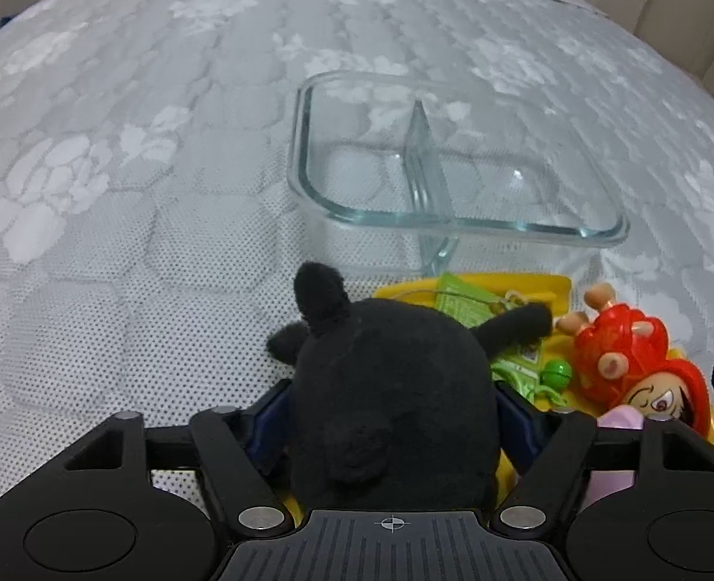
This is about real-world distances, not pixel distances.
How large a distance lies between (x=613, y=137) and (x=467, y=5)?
417mm

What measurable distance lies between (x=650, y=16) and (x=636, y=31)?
0.088 meters

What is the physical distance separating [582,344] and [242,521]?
0.170 m

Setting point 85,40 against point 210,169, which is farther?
point 85,40

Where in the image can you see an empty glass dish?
(468,225)

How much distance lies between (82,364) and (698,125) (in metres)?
0.807

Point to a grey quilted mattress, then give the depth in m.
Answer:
[154,187], 0.251 m

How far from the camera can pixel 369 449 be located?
101mm

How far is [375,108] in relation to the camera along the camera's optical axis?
0.345 m

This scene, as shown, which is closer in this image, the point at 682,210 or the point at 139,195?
the point at 139,195

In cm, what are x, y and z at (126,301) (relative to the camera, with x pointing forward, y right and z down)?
(20.0, -11.5, 0.6)

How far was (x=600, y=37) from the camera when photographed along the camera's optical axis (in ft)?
2.370

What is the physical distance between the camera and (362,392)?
11.1 cm

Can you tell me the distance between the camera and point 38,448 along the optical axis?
14.6 cm

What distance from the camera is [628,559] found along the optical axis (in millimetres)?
45

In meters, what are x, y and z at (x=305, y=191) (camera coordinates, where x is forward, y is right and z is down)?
(0.195, -0.024, -0.044)

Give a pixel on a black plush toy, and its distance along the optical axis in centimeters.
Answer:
(391,395), 10.9 centimeters

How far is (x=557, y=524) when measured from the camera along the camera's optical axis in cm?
5.9

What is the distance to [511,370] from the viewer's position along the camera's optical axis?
18.8 centimetres
